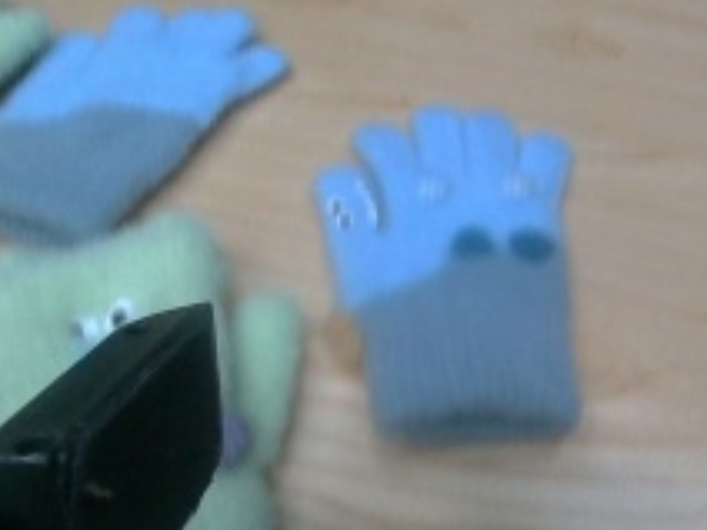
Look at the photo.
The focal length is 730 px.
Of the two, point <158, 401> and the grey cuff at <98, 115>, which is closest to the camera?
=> That would be point <158, 401>.
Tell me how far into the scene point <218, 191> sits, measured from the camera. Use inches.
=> 9.9 in.
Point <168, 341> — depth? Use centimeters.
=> 8.5 cm.
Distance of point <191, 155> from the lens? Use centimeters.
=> It's roughly 26.2 cm from the lens.
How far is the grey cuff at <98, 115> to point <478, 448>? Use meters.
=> Roughly 0.168 m in a straight line.
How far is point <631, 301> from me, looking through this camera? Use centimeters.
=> I'd estimate 21.8 cm.
